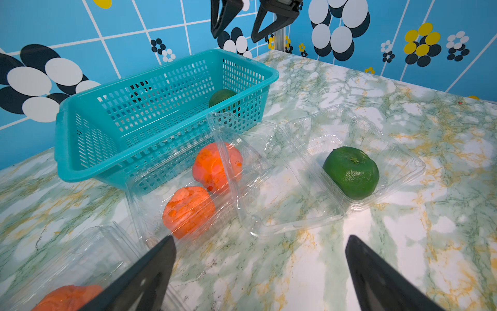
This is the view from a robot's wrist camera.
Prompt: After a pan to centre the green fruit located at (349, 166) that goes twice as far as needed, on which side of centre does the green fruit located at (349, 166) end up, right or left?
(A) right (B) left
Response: (B)

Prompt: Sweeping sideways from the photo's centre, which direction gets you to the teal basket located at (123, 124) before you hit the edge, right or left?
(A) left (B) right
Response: (A)

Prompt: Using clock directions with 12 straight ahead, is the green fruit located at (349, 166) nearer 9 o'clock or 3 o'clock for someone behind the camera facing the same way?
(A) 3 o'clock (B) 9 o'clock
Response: (A)

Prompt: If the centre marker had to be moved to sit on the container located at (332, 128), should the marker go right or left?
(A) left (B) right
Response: (B)

